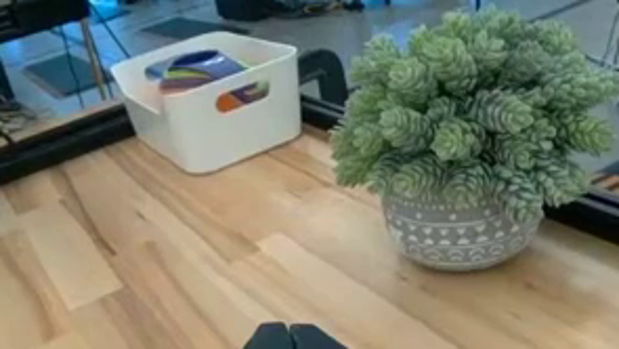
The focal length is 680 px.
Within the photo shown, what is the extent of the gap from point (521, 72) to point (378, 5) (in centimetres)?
487.2

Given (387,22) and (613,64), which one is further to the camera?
(387,22)

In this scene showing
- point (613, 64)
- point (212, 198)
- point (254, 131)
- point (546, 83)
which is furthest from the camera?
point (613, 64)

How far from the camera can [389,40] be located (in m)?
0.41

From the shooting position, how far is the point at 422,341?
370mm

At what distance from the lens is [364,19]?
4.78 m

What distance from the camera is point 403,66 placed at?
37.6 cm

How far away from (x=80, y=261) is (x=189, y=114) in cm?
16.5

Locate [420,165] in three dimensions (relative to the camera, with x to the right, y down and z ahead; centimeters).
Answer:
(5.7, -0.4, 36.8)

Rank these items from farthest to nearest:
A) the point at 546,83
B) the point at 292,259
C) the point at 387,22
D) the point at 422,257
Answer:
the point at 387,22 > the point at 292,259 > the point at 422,257 > the point at 546,83

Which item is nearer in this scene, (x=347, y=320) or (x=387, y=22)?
(x=347, y=320)

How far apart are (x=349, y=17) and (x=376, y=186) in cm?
462.7

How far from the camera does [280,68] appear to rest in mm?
635

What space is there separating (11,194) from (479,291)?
49.0 cm

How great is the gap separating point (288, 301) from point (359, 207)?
125mm

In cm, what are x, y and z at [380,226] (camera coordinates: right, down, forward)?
(4.9, 3.7, 49.2)

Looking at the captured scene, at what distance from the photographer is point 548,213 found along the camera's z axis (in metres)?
0.47

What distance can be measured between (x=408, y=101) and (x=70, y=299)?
0.888 ft

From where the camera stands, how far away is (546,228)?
45.5cm

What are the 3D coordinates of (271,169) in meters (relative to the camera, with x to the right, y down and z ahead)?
(-0.035, -0.004, 0.616)

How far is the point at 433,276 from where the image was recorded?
425mm

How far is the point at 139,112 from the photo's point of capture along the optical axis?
0.69m

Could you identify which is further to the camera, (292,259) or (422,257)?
(292,259)
